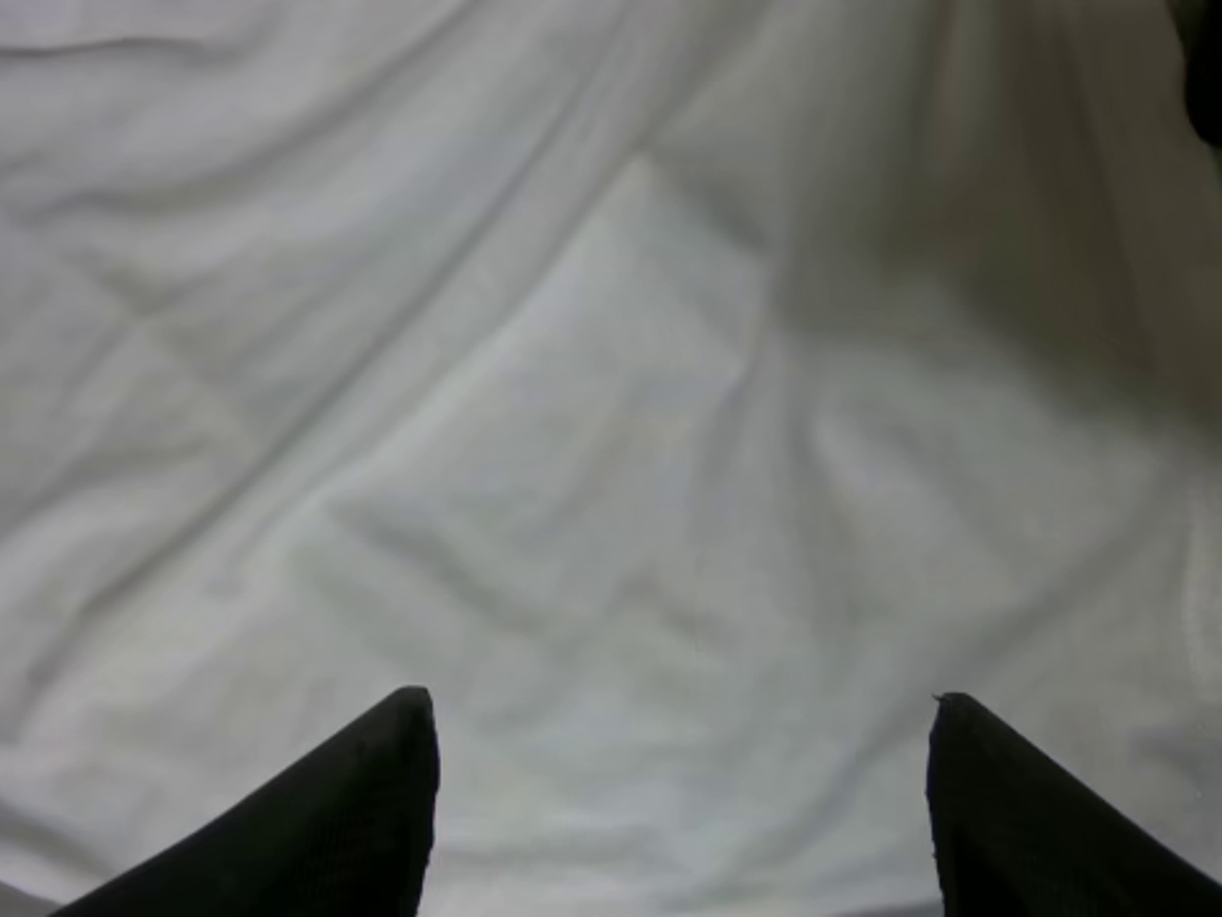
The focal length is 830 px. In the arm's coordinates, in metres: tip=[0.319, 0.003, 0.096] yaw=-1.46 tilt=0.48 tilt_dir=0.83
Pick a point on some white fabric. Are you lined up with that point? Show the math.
White fabric: at (622, 368)
Where the gripper would land: (833, 572)
Gap right in the image ≈ -0.054 m
Gap up in the image ≈ 0.048 m
Image right, in the arm's axes = (cos(yaw), sin(yaw)) = (cos(-1.46), sin(-1.46)) = (0.111, -0.994)
Image up, in the arm's axes = (-sin(yaw), cos(yaw)) = (0.994, 0.111)
Move = gap right × image right + gap up × image up = -0.054 × (0.111, -0.994) + 0.048 × (0.994, 0.111) = (0.042, 0.059) m
New position = tip + move = (0.319, 0.003) + (0.042, 0.059) = (0.361, 0.062) m
Length of the move = √(0.042² + 0.059²) = 0.072 m
Lined up (within 0.02 m)? 0.072 ≥ 0.02, so no
